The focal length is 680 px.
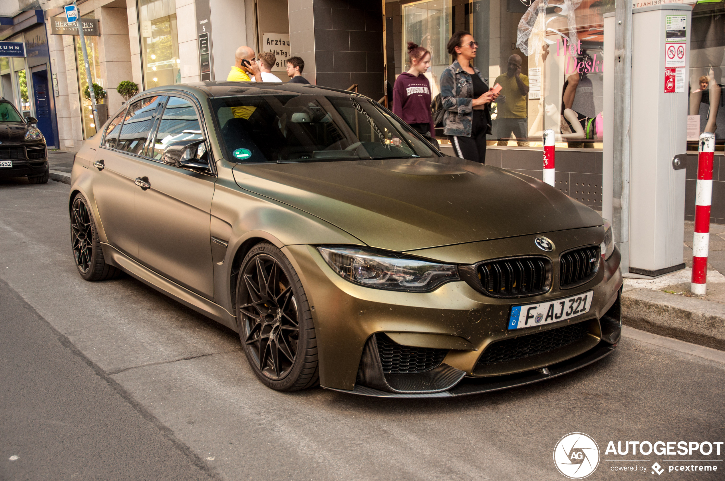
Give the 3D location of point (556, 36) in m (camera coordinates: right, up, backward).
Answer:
(2.54, 2.67, -8.91)

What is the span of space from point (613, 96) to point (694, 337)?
184 cm

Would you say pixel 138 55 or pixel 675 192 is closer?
pixel 675 192

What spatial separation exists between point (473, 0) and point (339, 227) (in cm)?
784

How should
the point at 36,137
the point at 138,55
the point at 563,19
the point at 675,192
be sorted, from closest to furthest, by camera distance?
the point at 675,192 → the point at 563,19 → the point at 36,137 → the point at 138,55

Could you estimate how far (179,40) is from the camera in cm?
1574

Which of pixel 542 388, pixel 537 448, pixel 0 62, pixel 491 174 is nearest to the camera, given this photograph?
pixel 537 448

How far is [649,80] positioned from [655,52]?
19 cm

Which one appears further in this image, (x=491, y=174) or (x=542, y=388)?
(x=491, y=174)

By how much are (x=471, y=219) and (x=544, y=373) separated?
0.79 m

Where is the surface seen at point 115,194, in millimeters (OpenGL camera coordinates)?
(-1837, 344, -5051)

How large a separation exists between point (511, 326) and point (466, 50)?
4.42 meters

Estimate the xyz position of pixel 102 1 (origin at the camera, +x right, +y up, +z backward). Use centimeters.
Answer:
(-772, 708, -2014)

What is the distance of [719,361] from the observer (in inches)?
148

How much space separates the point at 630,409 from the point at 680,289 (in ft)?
5.89

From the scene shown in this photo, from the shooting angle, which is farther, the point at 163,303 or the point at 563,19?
the point at 563,19

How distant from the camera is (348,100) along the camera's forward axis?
4773 millimetres

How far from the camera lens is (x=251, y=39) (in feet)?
47.8

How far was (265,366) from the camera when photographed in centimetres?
348

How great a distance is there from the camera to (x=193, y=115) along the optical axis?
4.33m

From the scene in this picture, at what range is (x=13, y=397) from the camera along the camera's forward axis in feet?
11.1

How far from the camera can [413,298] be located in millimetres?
2914

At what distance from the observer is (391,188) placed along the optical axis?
3.51 metres
